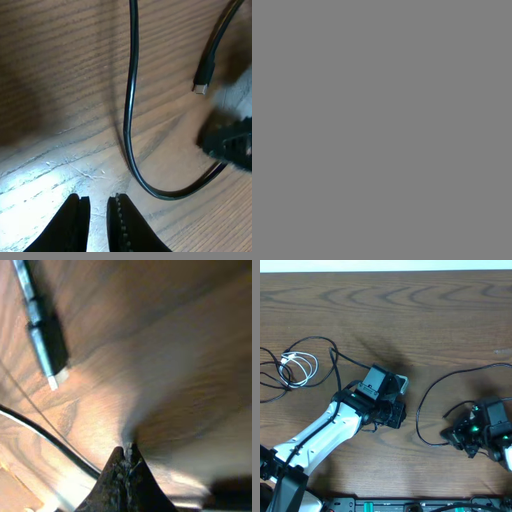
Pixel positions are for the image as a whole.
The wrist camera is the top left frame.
the spot at (64, 87)/the spot at (212, 141) closer to camera: The spot at (64, 87)
the spot at (46, 24)/the spot at (227, 136) closer to camera: The spot at (46, 24)
the spot at (52, 102)/the spot at (173, 141) closer to camera: The spot at (52, 102)
distance the spot at (64, 87) to the spot at (52, 102): 12 mm
depth to the spot at (87, 31): 135 mm
